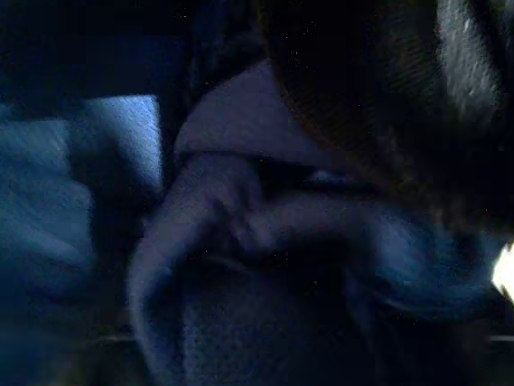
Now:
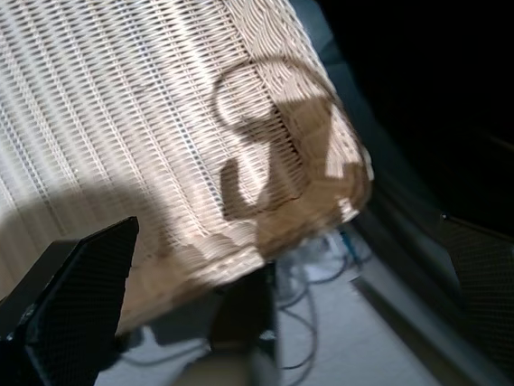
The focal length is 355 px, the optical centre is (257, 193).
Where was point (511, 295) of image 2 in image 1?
on the gripper
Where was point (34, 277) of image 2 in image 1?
on the gripper
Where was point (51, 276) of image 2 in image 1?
on the gripper
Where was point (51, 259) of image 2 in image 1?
on the gripper
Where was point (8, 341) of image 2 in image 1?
out of view
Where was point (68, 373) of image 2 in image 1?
on the gripper
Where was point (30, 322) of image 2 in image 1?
on the gripper
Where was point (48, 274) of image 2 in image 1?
on the gripper
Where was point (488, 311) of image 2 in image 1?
on the gripper
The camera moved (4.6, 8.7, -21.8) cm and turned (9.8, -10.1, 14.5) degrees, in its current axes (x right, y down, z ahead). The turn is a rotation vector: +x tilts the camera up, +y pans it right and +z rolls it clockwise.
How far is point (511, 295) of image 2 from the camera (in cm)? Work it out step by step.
Same point in image 1: it moves with the camera, so can't triangulate
Depth ≈ 8.9 cm
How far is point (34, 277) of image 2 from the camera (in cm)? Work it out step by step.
Same point in image 1: it moves with the camera, so can't triangulate
Depth ≈ 7.2 cm
